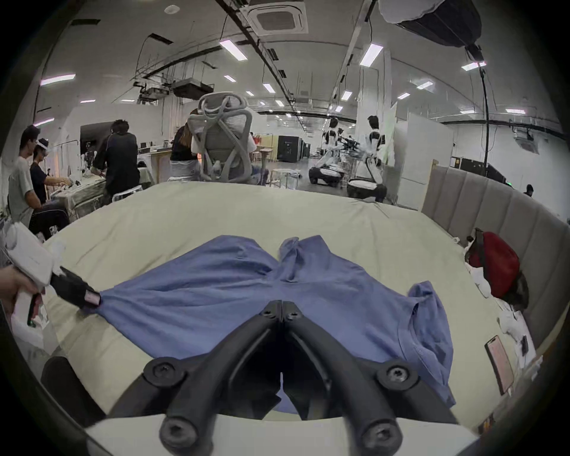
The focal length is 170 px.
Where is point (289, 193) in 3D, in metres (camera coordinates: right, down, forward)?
(0.026, -0.200, 0.955)

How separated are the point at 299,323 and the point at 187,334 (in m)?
0.222

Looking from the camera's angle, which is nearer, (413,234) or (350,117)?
(413,234)

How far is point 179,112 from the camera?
16.768 feet

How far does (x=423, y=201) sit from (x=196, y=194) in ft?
4.677

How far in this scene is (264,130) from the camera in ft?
21.275

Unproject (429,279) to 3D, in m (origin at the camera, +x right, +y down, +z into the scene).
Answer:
(0.390, 0.140, 0.335)

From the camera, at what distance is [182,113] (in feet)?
17.057

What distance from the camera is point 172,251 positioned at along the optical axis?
37.7 centimetres

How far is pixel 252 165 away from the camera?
4.480 feet

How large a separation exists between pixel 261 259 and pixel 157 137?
26.561 feet

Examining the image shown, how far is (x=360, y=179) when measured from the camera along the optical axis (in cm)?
281.4

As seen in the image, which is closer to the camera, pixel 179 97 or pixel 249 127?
pixel 249 127

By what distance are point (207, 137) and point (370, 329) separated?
1.390 m

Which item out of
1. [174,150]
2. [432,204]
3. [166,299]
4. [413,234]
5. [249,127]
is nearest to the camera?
[166,299]

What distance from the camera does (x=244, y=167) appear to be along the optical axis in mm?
1265

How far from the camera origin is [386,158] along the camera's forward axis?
281.8cm

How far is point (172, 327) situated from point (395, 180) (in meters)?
3.497

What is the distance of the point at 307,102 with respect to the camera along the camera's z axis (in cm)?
615.1

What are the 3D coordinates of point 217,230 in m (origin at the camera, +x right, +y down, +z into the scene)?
(-0.209, 0.007, 0.498)

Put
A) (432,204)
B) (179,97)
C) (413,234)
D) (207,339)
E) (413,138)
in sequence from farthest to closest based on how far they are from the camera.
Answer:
(179,97) > (413,138) > (432,204) > (413,234) > (207,339)

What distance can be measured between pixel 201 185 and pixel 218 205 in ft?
1.468

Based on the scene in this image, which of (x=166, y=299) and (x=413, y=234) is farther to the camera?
(x=413, y=234)
